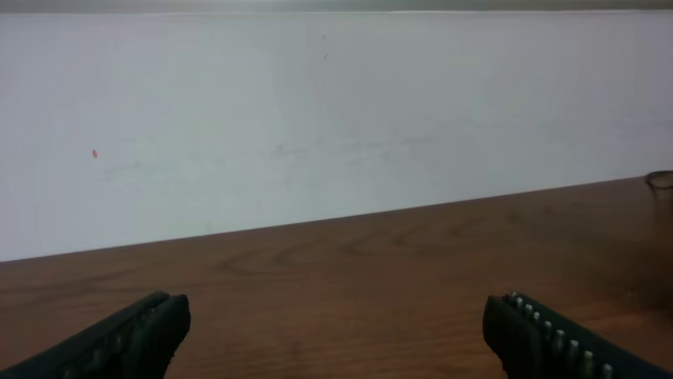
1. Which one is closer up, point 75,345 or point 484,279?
point 75,345
